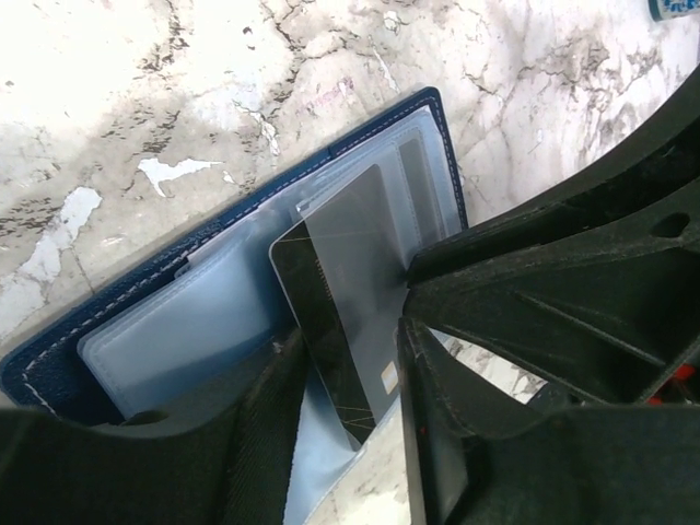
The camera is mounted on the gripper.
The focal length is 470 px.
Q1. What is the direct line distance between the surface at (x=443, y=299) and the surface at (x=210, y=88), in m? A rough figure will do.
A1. 0.09 m

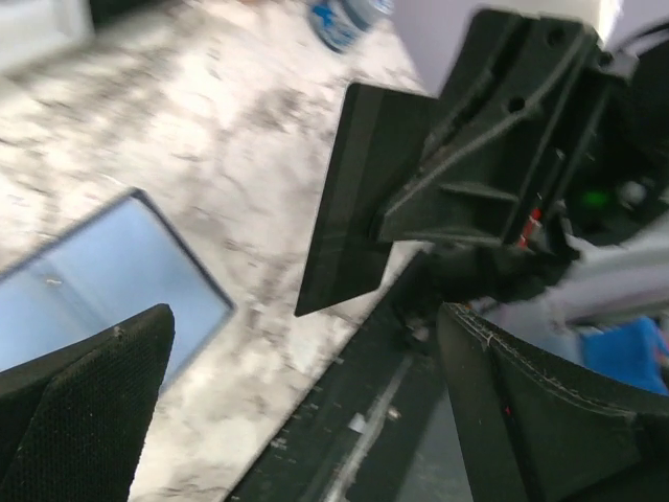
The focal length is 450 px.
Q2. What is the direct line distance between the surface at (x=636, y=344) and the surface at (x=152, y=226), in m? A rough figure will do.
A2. 0.82 m

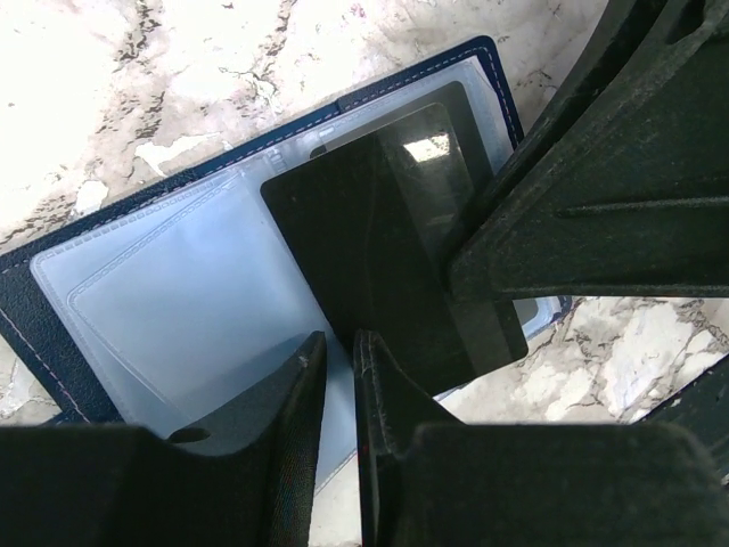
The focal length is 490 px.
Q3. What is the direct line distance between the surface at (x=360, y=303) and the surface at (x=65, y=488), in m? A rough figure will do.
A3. 0.12 m

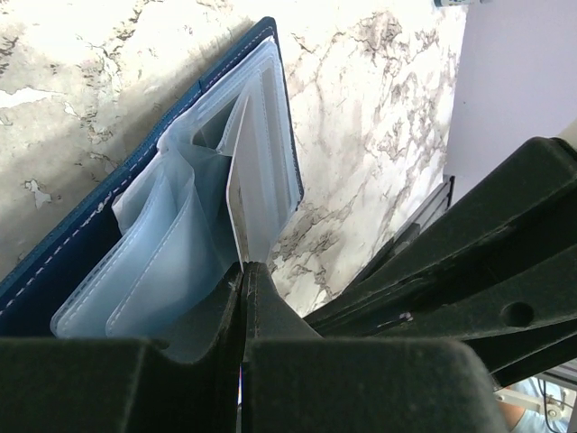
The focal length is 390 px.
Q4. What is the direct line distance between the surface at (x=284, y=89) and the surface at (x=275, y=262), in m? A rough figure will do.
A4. 0.10 m

